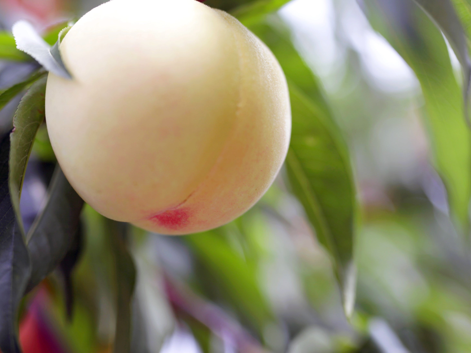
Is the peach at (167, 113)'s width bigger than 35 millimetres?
Yep

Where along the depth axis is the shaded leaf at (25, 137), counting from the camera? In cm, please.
About 15.5 centimetres.

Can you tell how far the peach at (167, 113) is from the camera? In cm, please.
Close to 14.1 centimetres.

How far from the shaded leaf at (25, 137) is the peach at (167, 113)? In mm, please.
Close to 45 millimetres.

